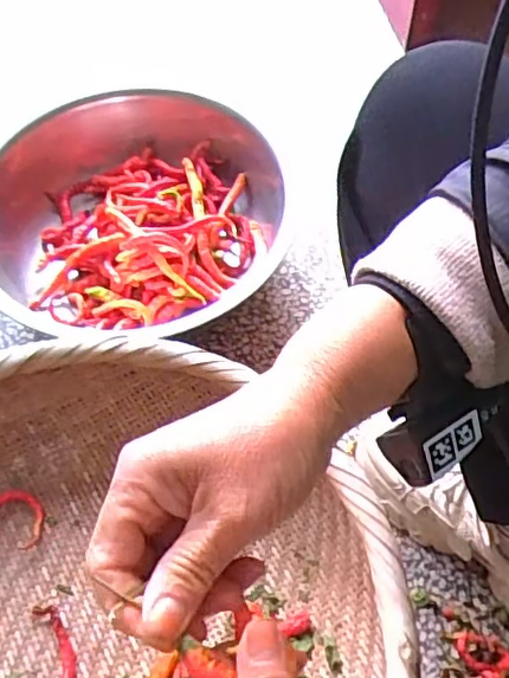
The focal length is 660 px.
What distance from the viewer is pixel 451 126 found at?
0.43 metres

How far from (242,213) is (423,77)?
0.45 metres

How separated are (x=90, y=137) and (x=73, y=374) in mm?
379

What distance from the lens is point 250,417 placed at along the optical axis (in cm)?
26.4

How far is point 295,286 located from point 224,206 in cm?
14.2

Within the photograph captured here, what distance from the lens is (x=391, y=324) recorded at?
0.28m

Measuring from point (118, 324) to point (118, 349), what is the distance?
15.6 centimetres

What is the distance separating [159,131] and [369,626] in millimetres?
670

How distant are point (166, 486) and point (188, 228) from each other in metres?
0.57

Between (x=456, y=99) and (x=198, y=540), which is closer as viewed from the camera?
(x=198, y=540)

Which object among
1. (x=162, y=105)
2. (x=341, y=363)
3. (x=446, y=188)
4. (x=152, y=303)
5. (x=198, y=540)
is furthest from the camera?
(x=162, y=105)

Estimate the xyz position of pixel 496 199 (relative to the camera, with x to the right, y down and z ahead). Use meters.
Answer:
(0.108, -0.062, 0.293)

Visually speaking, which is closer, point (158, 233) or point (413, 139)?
point (413, 139)

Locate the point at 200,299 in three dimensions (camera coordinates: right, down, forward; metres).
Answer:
(-0.063, -0.046, 0.776)

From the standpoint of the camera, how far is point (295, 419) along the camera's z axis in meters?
0.25

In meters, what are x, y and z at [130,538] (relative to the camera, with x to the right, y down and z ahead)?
(-0.046, 0.075, 0.246)

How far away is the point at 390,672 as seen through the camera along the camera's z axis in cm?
47.5

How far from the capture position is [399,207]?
17.37 inches

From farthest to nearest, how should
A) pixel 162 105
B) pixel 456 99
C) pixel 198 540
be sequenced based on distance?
pixel 162 105 > pixel 456 99 > pixel 198 540

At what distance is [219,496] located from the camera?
0.789 feet

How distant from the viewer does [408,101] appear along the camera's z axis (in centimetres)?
43.1

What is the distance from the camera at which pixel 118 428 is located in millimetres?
667

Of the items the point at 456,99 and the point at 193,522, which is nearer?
the point at 193,522
